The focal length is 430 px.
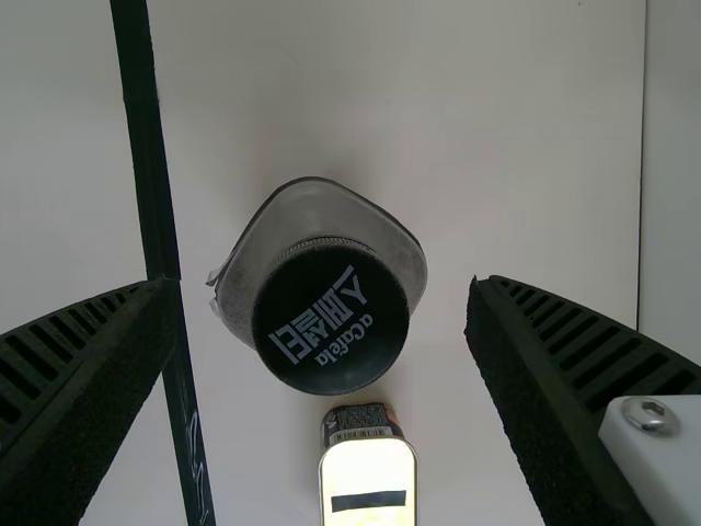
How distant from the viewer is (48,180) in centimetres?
24.6

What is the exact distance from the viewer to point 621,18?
0.265 metres

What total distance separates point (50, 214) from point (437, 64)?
0.805 ft

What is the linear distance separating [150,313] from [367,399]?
20.6 cm

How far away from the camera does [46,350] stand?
0.081m

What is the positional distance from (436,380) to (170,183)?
0.209 m

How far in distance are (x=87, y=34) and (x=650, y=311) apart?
387 mm

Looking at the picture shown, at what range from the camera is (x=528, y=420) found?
0.079 meters

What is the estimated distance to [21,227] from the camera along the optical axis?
0.249 m

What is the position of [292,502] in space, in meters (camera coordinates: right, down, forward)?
(-0.039, 0.162, 0.289)

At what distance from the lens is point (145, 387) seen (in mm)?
99

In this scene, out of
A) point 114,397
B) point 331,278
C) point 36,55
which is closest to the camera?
point 114,397

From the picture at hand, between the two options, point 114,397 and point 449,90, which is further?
point 449,90

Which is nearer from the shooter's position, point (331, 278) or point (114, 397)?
point (114, 397)

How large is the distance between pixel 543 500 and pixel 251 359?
223 millimetres

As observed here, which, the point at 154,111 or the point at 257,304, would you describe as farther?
the point at 154,111

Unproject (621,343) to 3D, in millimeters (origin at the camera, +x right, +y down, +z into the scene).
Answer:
(50, 15, 79)

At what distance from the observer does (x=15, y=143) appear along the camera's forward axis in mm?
242

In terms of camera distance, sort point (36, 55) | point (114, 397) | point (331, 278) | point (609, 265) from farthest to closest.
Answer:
1. point (609, 265)
2. point (36, 55)
3. point (331, 278)
4. point (114, 397)

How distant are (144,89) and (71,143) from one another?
0.170ft

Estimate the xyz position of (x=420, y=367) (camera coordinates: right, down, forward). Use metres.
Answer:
(0.045, 0.069, 0.285)

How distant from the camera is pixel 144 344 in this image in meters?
0.098

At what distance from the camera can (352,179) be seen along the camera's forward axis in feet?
0.862
